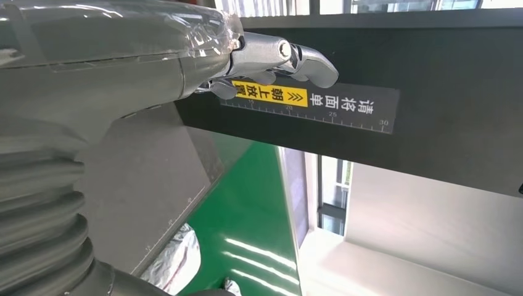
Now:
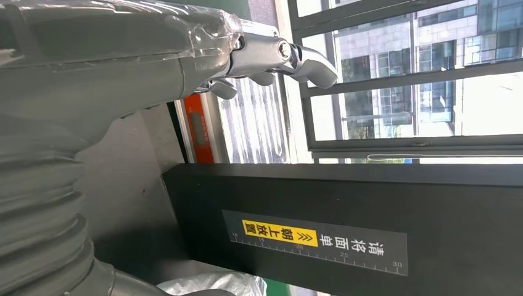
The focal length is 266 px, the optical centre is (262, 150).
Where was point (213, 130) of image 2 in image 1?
out of view
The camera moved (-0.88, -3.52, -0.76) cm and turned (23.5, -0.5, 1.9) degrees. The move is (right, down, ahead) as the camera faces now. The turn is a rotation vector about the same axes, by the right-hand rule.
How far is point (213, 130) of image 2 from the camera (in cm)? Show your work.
Same point in image 1: out of view, so can't triangulate
Depth by eye ~ 41.0 cm
